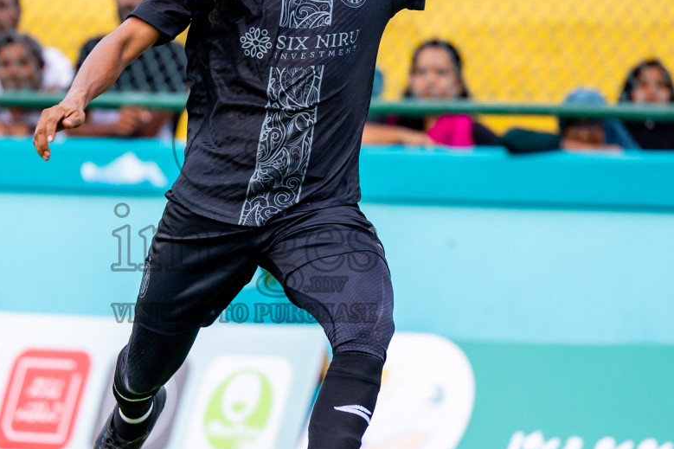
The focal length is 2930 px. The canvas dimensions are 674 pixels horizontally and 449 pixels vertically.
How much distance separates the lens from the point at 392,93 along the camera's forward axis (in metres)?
22.8

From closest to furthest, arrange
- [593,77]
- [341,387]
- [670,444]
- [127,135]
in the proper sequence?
1. [341,387]
2. [670,444]
3. [127,135]
4. [593,77]

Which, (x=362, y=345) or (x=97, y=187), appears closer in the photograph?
(x=362, y=345)

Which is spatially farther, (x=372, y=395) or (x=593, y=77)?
(x=593, y=77)

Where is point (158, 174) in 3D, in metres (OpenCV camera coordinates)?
(-0.91, -0.26, 14.91)

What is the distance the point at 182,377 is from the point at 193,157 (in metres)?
5.18

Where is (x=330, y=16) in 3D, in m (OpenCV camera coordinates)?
(-0.02, -0.59, 8.34)

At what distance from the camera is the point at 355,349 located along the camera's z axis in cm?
781

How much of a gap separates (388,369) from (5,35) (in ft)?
11.2

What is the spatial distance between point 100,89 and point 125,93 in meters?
7.51

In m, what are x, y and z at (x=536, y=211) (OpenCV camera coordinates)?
(0.97, -0.06, 14.29)

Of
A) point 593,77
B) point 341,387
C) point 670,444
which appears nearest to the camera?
point 341,387

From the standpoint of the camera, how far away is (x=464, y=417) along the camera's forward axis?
43.0 ft

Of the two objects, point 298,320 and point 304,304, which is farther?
point 298,320

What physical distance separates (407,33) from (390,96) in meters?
3.37

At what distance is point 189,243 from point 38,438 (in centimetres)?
526

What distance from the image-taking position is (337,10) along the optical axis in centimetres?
835

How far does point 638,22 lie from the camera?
72.7ft

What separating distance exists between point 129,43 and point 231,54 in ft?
1.55

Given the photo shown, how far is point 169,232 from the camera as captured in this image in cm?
839

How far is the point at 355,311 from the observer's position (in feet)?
25.8

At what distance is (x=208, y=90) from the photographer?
8.46 meters

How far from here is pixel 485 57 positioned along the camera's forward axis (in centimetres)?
2277
